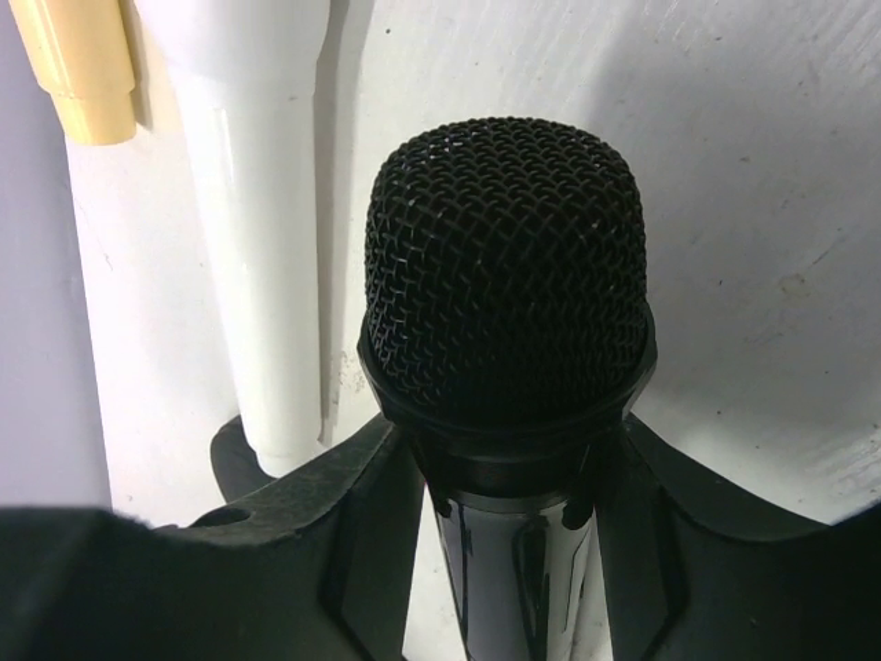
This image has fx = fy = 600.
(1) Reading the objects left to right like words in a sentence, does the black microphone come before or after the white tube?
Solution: after
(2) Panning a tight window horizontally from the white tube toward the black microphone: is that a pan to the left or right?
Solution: right
